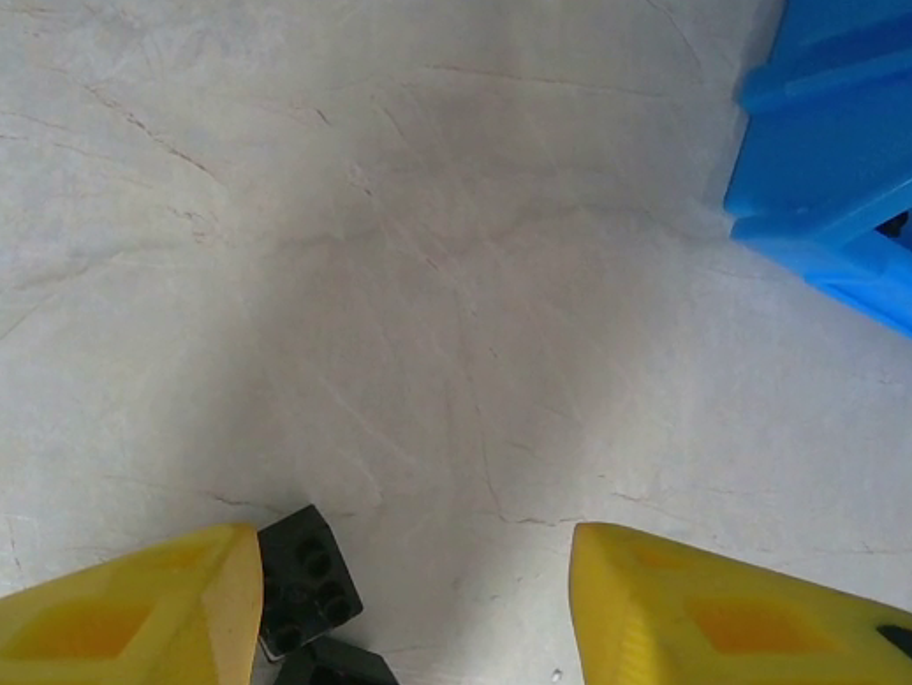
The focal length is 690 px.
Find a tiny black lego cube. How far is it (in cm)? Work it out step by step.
Location: (310, 597)
Edge pixels: (266, 527), (319, 634)
Apparent size = sqrt((319 - 266)^2 + (634 - 527)^2) = 119 px
Real size ≈ 3.5 cm
Distance from the camera = focal length * real size / apparent size = 690 * 3.5 / 119 = 20.3 cm
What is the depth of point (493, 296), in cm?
24.3
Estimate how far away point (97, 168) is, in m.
0.196
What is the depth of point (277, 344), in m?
0.217
